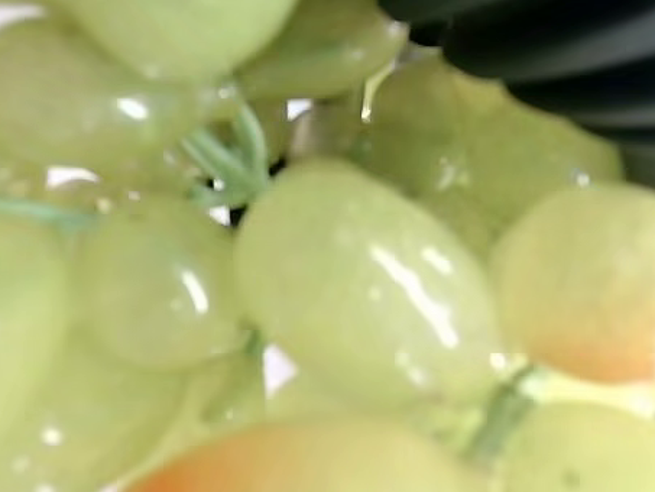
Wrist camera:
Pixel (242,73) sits 78 mm from the camera.
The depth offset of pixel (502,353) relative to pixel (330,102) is -27 mm.
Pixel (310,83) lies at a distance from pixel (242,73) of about 12 mm.
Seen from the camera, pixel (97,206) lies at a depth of 84 mm.
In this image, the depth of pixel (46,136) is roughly 65 mm.
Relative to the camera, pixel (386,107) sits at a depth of 98 mm.
